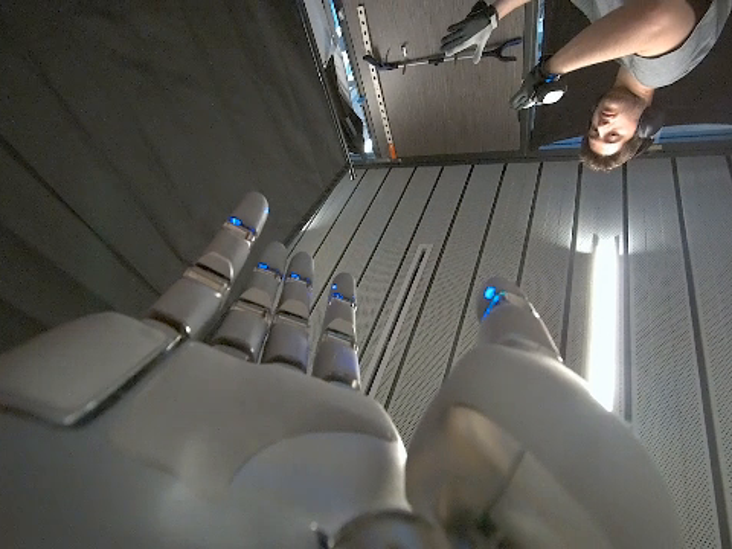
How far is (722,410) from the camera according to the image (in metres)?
1.086

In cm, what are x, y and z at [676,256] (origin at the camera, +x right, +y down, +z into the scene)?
(122.5, -6.2, 141.3)

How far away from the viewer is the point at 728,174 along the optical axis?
5.080 ft

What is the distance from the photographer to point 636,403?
3.826 ft

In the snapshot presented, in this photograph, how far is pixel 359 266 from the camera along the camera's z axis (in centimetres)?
189.5

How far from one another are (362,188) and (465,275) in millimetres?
988

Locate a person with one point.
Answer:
[642, 32]

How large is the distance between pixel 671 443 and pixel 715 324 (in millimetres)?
442

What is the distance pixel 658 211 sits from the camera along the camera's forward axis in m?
1.554

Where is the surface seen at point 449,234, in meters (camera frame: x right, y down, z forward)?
(0.437, -0.198, 1.836)

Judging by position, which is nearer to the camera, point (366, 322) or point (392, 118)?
point (366, 322)

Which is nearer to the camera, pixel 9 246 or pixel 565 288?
pixel 9 246

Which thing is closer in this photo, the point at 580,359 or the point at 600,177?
the point at 580,359

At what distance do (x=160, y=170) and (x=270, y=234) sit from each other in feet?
1.136

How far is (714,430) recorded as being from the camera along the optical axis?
1065 millimetres

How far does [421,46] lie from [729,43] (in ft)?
3.885

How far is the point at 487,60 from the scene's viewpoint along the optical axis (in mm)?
1652

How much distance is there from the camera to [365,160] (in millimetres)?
2321
